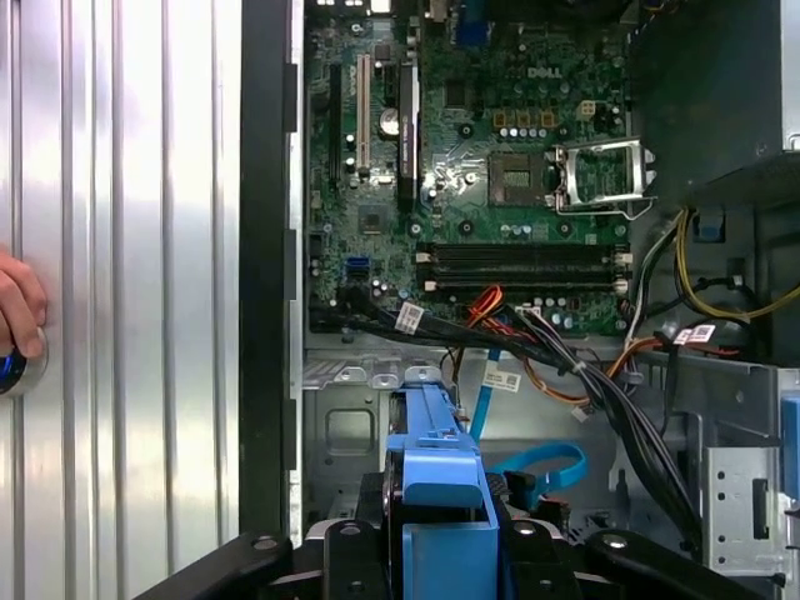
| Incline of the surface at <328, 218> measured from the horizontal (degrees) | 3 |
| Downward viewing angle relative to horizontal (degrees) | 88 |
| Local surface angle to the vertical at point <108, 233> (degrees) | 90 |
